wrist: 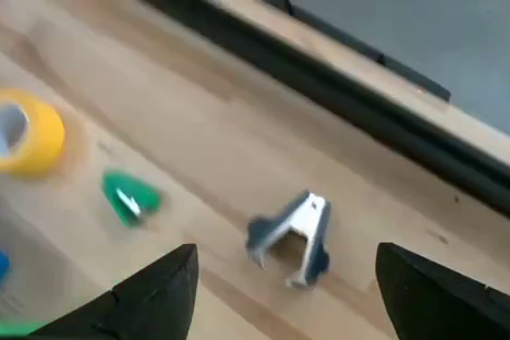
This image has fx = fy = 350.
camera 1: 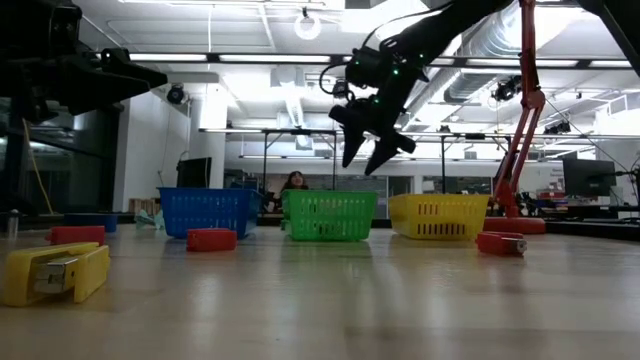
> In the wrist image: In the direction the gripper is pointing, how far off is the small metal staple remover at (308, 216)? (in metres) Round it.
0.10 m or so.
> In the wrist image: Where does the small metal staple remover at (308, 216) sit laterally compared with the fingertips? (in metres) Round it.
Just about 0.02 m right.
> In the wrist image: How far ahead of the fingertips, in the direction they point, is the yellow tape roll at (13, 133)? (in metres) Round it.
Looks like 0.16 m.
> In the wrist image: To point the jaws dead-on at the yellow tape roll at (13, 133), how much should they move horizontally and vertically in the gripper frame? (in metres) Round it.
Correction is 0.19 m left and 0.01 m up.
